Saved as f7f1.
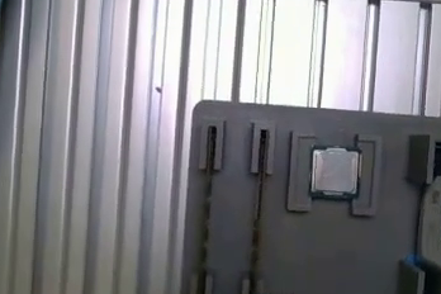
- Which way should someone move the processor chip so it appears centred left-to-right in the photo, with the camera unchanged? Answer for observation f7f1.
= left
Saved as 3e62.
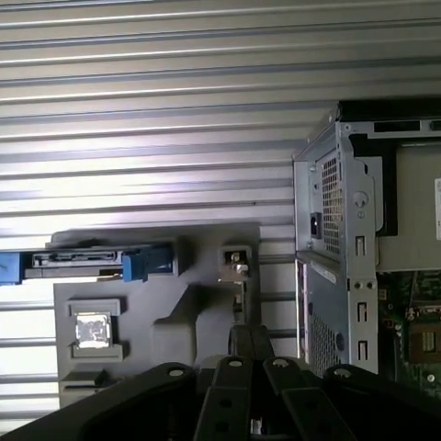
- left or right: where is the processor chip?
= left
